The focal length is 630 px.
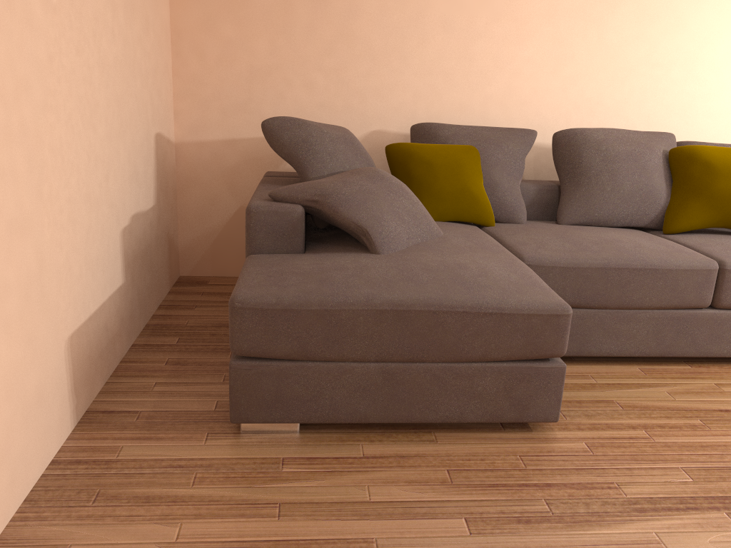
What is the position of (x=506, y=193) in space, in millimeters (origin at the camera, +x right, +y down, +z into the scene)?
(824, -469, 3698)

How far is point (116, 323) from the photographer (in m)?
2.88

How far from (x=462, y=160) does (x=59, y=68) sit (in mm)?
2161

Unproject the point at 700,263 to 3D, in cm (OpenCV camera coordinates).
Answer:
(160, -5, 303)

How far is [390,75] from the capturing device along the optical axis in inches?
160

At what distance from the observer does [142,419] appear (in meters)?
2.45

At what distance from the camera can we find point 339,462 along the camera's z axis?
222 centimetres

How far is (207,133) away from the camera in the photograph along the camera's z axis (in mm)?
4061

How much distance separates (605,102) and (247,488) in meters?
3.47

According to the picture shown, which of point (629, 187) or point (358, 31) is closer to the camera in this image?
point (629, 187)

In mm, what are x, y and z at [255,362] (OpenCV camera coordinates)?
(-396, 321, 2290)

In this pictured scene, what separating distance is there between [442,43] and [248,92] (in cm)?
127

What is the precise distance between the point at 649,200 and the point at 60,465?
325 cm

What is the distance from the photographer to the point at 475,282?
2437 millimetres

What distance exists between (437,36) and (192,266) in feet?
7.22

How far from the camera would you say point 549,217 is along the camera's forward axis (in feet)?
12.9

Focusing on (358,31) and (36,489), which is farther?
(358,31)

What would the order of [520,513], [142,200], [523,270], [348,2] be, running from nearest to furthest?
[520,513]
[523,270]
[142,200]
[348,2]

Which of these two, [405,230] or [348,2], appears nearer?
[405,230]

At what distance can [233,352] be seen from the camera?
228 cm

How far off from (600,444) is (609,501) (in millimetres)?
366

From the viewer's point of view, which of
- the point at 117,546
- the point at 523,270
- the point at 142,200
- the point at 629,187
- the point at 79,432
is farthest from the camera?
the point at 629,187

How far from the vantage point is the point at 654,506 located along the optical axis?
2.06 m
